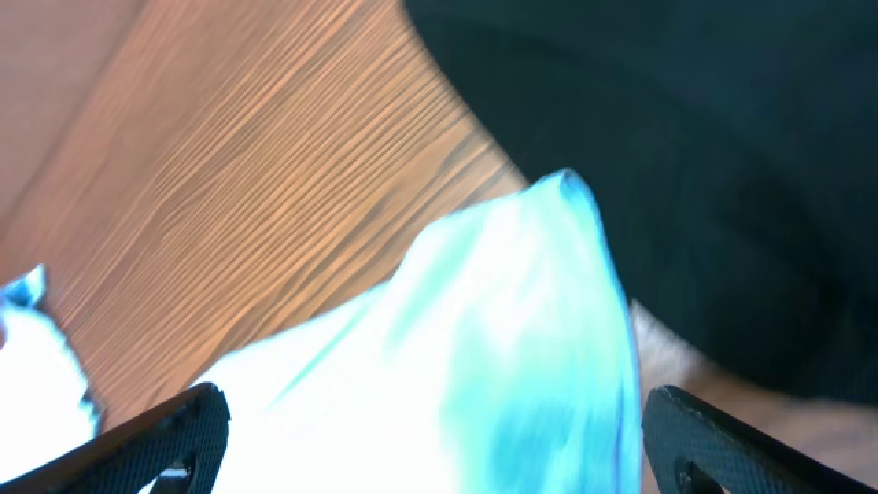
Operator: Which way and how far, horizontally and vertically, to line the fingers up with the black garment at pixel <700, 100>? Measure in cm. Count left and up as positive.
Robot: [-7.5, 5.6]
Operator: How far is the cloth at pixel <453, 389> in front of your fingers, counting only the direction they point? Measure in cm.
Robot: 5.8
Operator: How far ahead of the fingertips is the black garment, measured along the gripper's pointing direction? Measure in cm.
Robot: 5.9
Operator: sideways move needed to align with the cloth at pixel <453, 389>? Measure in cm. Use signs: + is left.
Robot: -0.7
